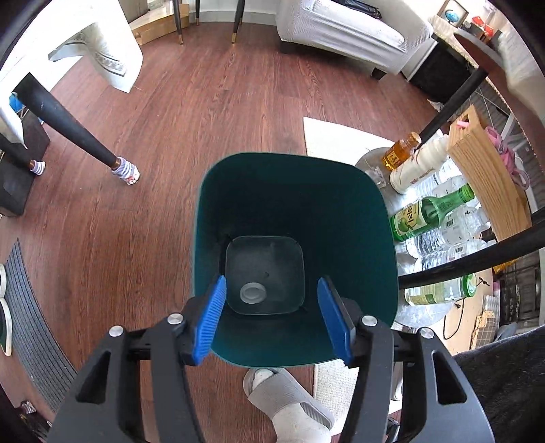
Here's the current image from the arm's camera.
Q: The grey slipper seen at (290, 399) to the wood floor seen at (210, 112), how far?
A: 809 millimeters
Q: How far is the white round lid seen at (253, 293) located from the dark green bin seen at (374, 218)?
A: 297 millimeters
Q: So how far away from us is the grey slipper seen at (290, 399) in this picture?
A: 318 millimeters
